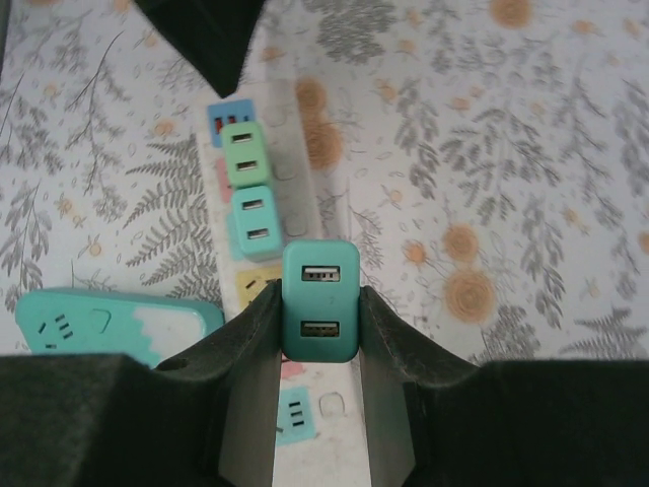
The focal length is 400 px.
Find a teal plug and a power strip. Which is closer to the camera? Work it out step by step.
Teal plug: at (320, 269), depth ≈ 13.0 cm
Power strip: at (269, 103), depth ≈ 29.6 cm
Compare the depths: 13.0 < 29.6
Closer: teal plug
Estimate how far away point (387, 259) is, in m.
0.32
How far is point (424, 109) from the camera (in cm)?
33.7
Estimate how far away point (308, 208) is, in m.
0.29
